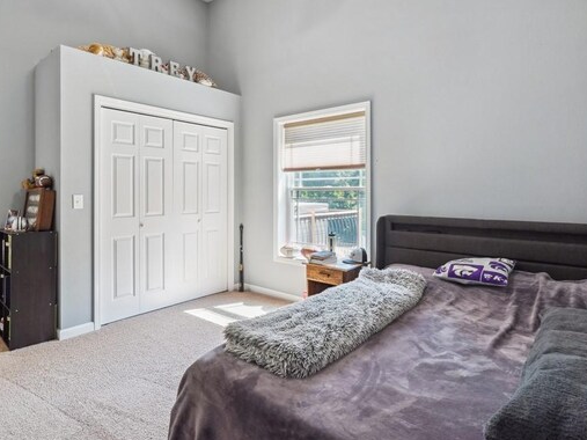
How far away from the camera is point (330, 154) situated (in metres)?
3.70

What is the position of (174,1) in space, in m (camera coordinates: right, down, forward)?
(-1.54, -2.82, 4.43)

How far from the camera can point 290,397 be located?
1146mm

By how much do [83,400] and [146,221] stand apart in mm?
1835

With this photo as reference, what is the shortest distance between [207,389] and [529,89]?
285cm

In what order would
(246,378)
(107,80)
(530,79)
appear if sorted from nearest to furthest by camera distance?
(246,378)
(530,79)
(107,80)

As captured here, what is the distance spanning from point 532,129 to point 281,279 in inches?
110

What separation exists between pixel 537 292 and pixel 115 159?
11.5 feet

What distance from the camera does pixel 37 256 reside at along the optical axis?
9.40 feet

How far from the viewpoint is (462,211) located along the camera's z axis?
2.87 metres

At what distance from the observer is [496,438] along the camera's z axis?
0.88 metres

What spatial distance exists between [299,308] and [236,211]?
289 cm

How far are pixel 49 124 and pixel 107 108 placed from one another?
1.64ft

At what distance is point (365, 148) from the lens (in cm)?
340

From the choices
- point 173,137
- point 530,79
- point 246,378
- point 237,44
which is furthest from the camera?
point 237,44

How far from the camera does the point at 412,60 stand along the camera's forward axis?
3.08m

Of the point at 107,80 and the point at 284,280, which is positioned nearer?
the point at 107,80

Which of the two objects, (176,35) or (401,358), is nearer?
(401,358)

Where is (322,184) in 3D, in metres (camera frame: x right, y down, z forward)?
(0.32, -0.39, 3.85)

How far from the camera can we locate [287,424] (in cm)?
107

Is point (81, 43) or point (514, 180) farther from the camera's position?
point (81, 43)

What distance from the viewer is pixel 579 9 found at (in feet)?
7.74

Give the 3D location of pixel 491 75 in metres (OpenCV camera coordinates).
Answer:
(1.52, -1.11, 2.69)
